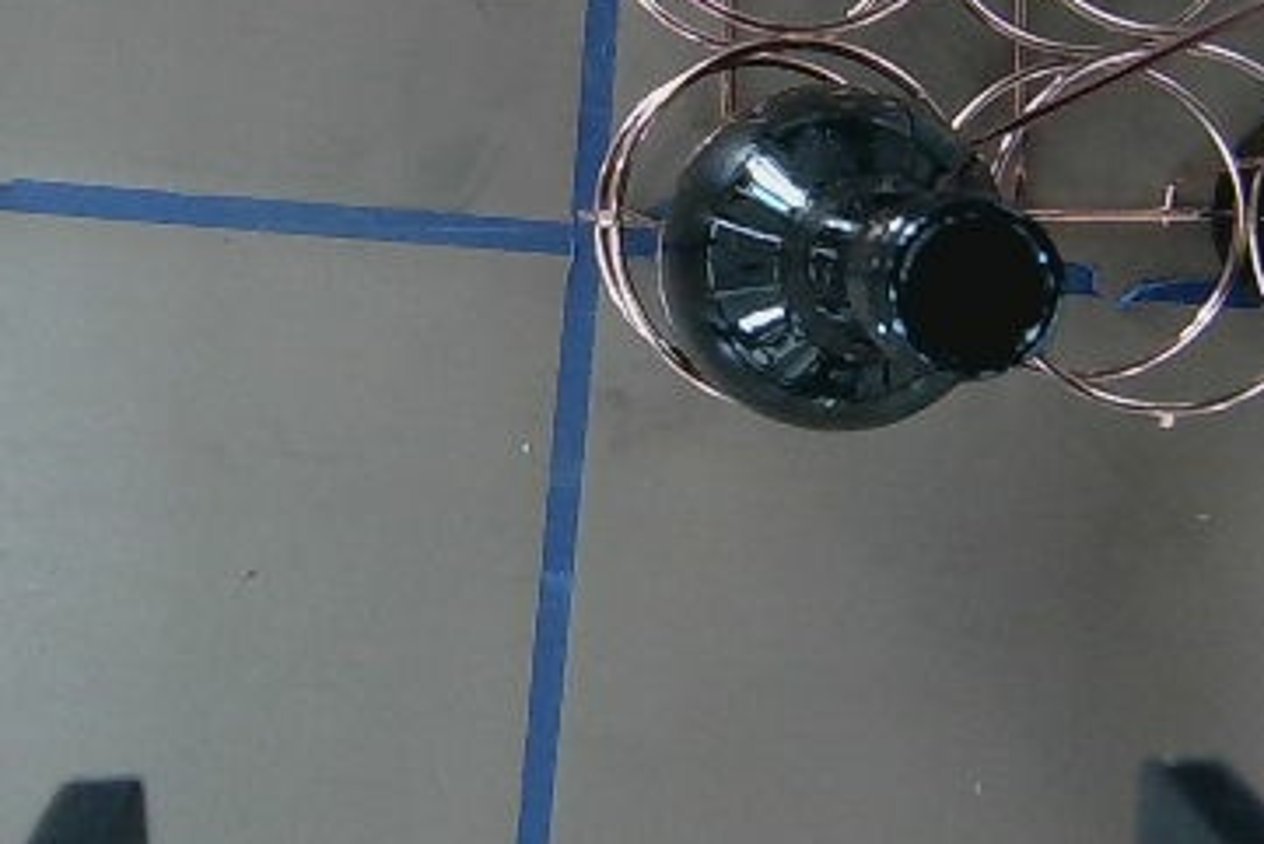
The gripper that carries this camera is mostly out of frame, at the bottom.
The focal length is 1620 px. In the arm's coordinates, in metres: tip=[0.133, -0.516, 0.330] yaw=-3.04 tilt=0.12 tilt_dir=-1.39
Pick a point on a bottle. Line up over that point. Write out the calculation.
Bottle: at (849, 274)
Spot straight below the gripper: (568, 427)
Error right in the picture ≈ 0.042 m
Error up in the picture ≈ 0.050 m
Picture right, in the arm's axes = (cos(yaw), sin(yaw)) = (cos(-3.04), sin(-3.04)) = (-0.995, -0.101)
Picture up, in the arm's axes = (-sin(yaw), cos(yaw)) = (0.101, -0.995)
Move = error right × picture right + error up × picture up = 0.042 × (-0.995, -0.101) + 0.050 × (0.101, -0.995) = (-0.037, -0.054) m
Goal = tip + move = (0.133, -0.516) + (-0.037, -0.054) = (0.096, -0.570) m
Length of the move = √((-0.037)² + (-0.054)²) = 0.065 m
Already lined up (within 0.02 m)? 0.065 ≥ 0.02, so no
